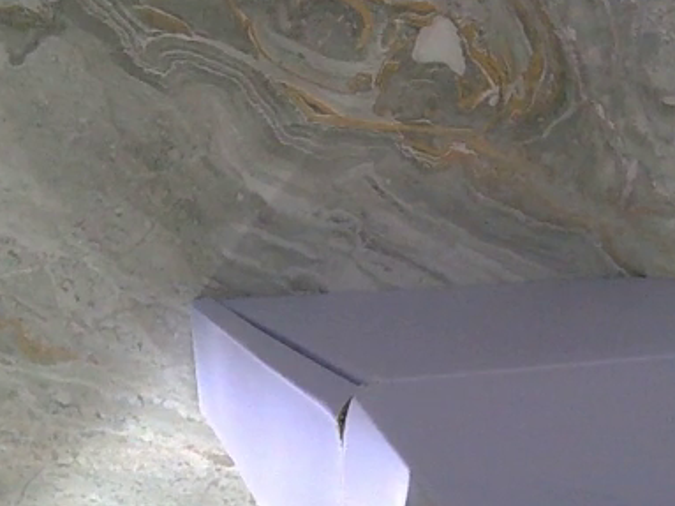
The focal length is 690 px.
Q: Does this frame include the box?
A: yes
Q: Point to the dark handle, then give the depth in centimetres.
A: dark handle not found
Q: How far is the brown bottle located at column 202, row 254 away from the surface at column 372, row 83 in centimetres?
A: not visible
